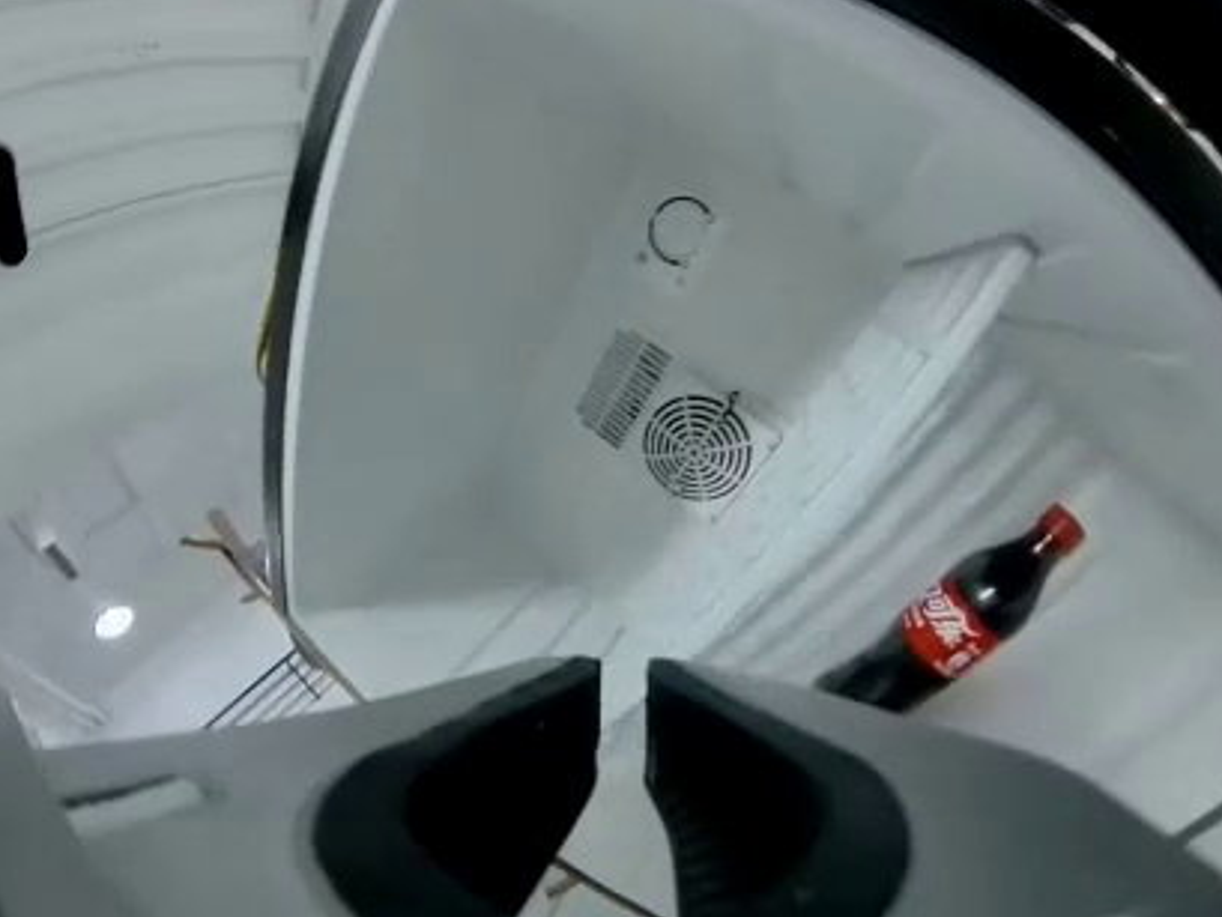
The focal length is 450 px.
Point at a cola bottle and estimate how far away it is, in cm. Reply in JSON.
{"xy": [975, 601], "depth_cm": 23.1}
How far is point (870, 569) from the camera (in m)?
0.305
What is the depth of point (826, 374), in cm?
27.7
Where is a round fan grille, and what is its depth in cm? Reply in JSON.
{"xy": [694, 449], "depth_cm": 32.7}
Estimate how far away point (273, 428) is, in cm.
18.7
